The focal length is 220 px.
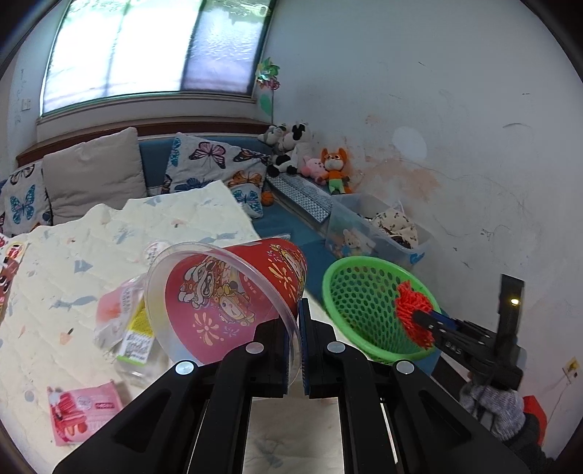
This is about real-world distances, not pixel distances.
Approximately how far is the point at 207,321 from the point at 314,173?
1209 millimetres

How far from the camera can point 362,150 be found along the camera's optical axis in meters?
1.089

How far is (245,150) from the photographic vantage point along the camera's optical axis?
4.049 ft

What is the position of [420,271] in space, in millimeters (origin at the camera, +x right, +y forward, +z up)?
(623, 951, -113)

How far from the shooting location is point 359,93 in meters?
0.988

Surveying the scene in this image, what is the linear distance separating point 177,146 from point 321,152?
32.48 inches

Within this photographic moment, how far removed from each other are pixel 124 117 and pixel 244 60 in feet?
3.854

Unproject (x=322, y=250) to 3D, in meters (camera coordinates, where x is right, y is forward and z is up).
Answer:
(0.148, 1.050, -0.012)

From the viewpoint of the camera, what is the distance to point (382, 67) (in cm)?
82.0

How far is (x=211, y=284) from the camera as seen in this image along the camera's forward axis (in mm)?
143

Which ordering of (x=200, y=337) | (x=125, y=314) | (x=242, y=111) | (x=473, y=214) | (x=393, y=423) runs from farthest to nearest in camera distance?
(x=242, y=111) > (x=473, y=214) > (x=125, y=314) > (x=200, y=337) > (x=393, y=423)

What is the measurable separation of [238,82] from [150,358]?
2230 mm

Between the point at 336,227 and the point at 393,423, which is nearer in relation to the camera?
the point at 393,423

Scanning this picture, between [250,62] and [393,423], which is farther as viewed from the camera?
[250,62]

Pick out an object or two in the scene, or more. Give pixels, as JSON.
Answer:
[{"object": "clear plastic cup", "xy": [226, 291]}, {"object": "net", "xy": [411, 310]}, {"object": "pink packet", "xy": [84, 412]}, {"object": "cloth-covered table", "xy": [54, 284]}]

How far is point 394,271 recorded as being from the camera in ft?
1.623

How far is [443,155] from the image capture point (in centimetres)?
74.8

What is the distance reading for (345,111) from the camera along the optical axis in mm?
1093
